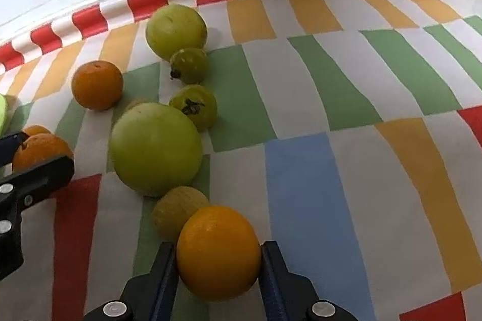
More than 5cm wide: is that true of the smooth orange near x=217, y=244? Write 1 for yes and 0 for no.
0
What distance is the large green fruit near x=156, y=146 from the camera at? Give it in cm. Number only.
14.6
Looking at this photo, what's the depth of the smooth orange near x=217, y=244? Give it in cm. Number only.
10.7
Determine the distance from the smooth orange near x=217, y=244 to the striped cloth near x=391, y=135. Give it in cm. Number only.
12.9
